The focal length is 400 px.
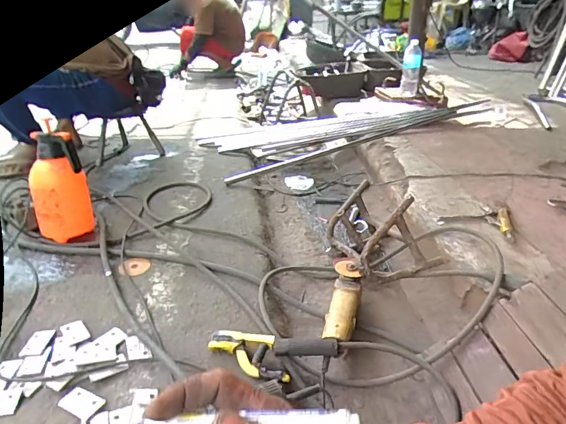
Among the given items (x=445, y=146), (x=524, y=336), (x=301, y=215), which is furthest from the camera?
(x=445, y=146)

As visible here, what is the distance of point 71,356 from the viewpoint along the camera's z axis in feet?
2.417

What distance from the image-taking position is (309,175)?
5.532ft

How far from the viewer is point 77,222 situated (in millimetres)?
1063

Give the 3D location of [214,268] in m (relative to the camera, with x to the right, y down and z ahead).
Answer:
(-0.172, 0.142, 1.000)

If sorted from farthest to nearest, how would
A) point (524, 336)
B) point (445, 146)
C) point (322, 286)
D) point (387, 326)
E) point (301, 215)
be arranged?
point (445, 146) > point (301, 215) > point (322, 286) > point (387, 326) > point (524, 336)

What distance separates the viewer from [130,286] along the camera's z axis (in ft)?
3.098

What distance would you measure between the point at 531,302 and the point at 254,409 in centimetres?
68.6

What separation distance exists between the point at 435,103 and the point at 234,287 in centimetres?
146.3

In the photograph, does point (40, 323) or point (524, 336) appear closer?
point (524, 336)

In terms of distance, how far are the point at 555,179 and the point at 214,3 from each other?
1.804 m

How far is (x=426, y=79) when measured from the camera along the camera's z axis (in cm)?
213.7

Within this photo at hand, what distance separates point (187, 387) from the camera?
9.12 inches

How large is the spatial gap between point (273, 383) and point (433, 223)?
2.169ft

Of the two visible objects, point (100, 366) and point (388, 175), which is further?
point (388, 175)

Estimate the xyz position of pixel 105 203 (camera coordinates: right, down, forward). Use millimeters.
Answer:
(-575, -27, 1292)

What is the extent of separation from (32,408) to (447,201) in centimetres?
107.4

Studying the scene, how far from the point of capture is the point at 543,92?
7.198ft

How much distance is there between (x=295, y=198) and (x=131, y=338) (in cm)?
84.3

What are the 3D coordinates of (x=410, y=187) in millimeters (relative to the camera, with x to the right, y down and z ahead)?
(403, -76, 1261)

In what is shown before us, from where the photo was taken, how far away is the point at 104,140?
174.0 centimetres

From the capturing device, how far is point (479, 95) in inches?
90.11

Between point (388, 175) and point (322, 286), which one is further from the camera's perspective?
point (388, 175)
